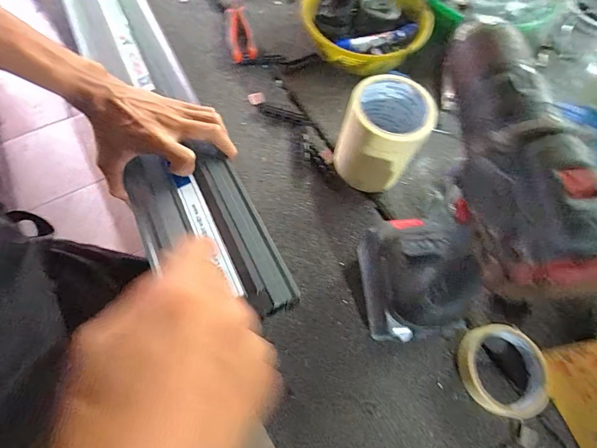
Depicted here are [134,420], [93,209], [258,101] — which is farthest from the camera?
[93,209]

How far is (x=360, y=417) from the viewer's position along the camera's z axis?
0.376m

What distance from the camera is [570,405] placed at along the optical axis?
0.366 meters

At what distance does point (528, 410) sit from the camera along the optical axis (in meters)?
0.361

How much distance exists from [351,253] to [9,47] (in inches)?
16.51

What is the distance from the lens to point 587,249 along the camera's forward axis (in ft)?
0.464

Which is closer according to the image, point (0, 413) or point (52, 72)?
point (0, 413)

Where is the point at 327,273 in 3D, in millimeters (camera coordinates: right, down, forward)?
(37, 62, 435)

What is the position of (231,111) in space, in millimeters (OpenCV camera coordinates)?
(-100, -169, 520)

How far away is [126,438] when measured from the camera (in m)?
0.127

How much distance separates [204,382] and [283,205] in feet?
1.122

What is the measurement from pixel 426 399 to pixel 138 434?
0.345 metres

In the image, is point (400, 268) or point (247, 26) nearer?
point (400, 268)

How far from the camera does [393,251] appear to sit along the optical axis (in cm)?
31.9

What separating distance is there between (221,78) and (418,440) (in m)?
0.551

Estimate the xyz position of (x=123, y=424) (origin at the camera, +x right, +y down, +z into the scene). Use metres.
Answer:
(-0.064, 0.074, 0.128)

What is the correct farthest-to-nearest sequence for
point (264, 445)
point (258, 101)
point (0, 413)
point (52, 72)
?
point (264, 445), point (258, 101), point (52, 72), point (0, 413)

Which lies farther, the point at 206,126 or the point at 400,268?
the point at 206,126

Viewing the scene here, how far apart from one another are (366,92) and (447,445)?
0.407 meters

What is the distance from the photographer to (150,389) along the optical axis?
0.134 meters

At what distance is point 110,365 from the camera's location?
0.136 meters

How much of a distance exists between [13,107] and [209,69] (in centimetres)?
161.1

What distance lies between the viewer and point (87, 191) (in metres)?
1.636
